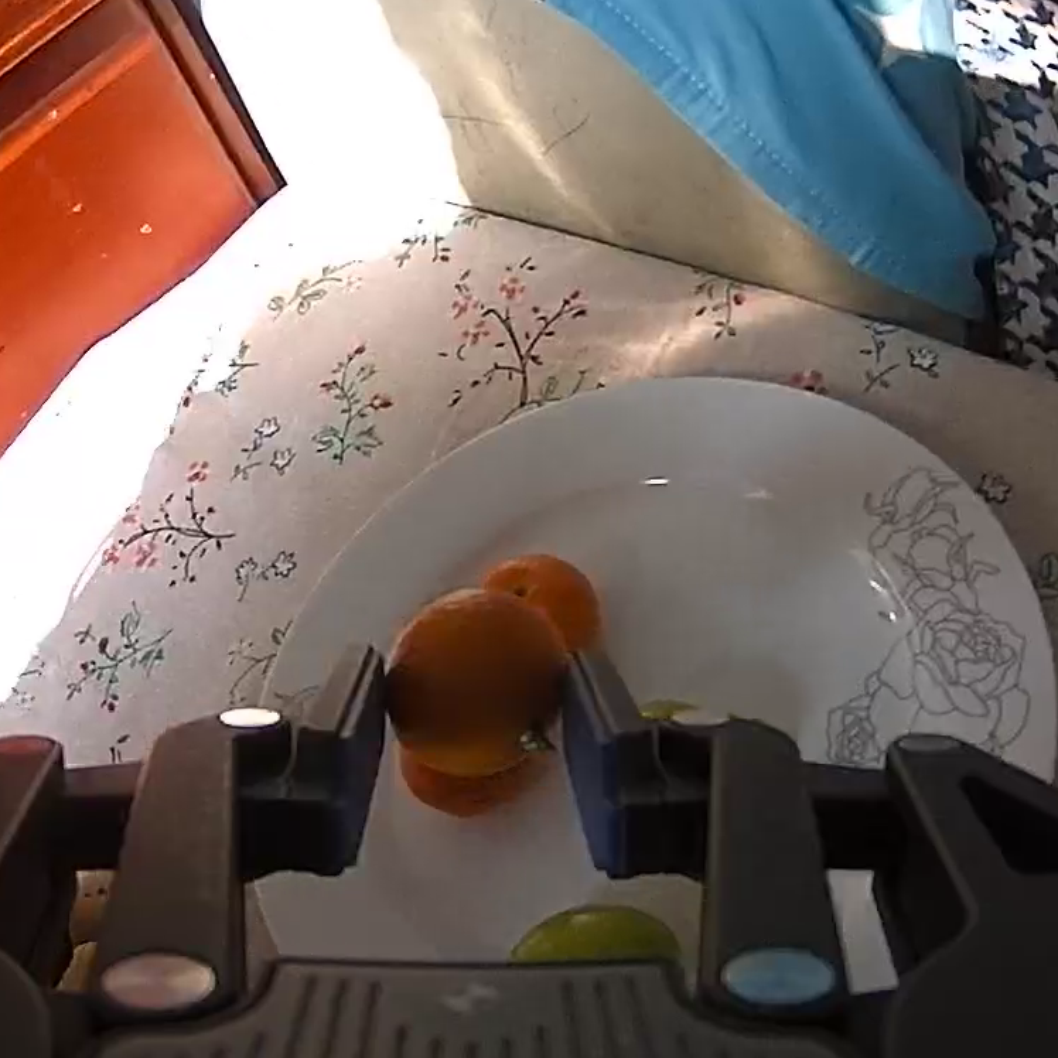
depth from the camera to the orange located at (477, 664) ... 14 centimeters
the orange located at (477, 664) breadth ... 2 centimeters
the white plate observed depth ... 26 centimeters
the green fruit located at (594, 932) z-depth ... 20 centimeters
